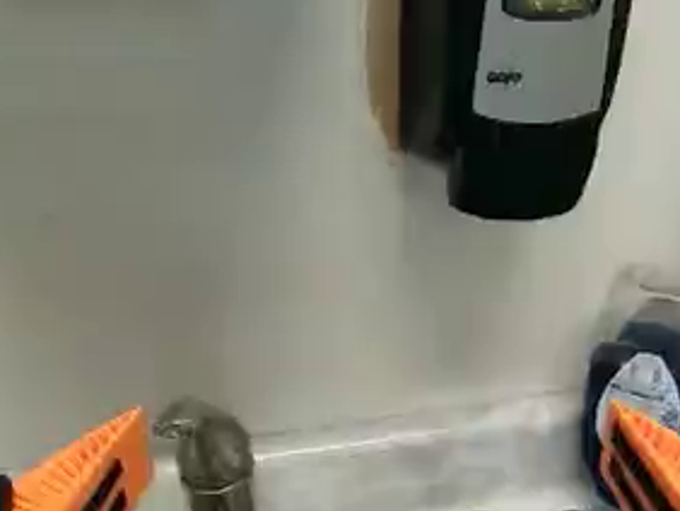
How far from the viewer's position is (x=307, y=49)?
1.268ft

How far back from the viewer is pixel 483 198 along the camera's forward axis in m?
0.343

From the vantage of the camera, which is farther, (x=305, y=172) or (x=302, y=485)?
(x=302, y=485)

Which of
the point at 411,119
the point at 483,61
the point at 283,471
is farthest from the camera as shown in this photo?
the point at 283,471

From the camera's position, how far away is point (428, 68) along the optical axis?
35.1 cm

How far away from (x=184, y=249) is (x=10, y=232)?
0.113 metres

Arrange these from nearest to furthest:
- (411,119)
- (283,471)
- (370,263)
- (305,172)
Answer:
(411,119) < (305,172) < (370,263) < (283,471)

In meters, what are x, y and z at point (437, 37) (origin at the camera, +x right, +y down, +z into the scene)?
(0.056, -0.123, 0.332)

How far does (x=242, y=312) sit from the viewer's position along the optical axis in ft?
1.487

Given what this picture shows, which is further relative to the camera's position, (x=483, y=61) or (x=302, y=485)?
(x=302, y=485)

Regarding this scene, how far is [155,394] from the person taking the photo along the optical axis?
469mm

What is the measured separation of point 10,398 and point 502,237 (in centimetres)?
40.4

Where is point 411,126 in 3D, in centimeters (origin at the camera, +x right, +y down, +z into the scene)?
(4.8, -8.6, 39.0)

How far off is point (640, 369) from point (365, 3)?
0.338 m

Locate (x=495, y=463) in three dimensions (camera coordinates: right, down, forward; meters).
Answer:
(0.144, 0.193, 0.515)

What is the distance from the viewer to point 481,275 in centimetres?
47.1

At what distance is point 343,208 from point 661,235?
10.82 inches

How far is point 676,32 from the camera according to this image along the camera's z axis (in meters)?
0.409

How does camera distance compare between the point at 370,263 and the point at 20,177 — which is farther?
the point at 370,263

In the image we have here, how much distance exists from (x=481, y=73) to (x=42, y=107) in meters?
0.271

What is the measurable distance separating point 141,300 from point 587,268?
1.188 feet

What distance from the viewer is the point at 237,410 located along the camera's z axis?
0.488 metres

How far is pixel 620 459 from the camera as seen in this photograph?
0.162m
